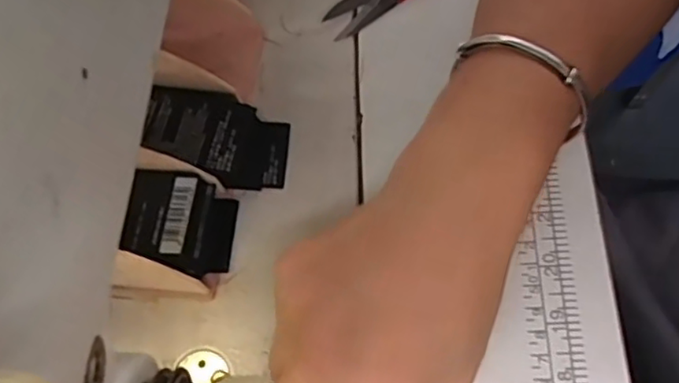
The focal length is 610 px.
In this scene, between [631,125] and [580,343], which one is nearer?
[580,343]

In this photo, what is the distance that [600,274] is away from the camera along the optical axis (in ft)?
0.90

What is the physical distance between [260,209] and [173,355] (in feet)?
0.25

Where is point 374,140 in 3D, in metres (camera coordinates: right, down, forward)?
(0.018, -0.026, 0.306)

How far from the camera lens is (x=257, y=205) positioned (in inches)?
11.84

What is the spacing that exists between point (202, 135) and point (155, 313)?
84 millimetres

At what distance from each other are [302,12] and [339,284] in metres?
0.17

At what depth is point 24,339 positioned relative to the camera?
103mm

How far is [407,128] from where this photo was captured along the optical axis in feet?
0.99

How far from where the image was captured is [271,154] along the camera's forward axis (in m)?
0.31

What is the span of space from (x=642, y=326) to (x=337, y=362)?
24.7 cm

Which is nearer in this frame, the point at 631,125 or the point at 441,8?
the point at 441,8

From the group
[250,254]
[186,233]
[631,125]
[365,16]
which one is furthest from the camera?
[631,125]

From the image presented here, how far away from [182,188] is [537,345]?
6.66 inches

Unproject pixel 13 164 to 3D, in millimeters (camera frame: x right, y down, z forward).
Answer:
(-54, -5, 105)

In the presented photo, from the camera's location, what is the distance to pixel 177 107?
0.29 m

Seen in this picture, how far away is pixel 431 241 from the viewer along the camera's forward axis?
0.22 m

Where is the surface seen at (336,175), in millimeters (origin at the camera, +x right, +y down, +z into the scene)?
(-1, -8, 302)

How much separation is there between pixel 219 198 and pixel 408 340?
133mm

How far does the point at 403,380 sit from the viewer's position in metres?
0.20

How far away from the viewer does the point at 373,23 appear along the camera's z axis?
1.056 ft

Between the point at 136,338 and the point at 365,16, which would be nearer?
the point at 136,338

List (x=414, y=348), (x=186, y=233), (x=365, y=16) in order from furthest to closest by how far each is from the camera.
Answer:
(x=365, y=16) > (x=186, y=233) > (x=414, y=348)
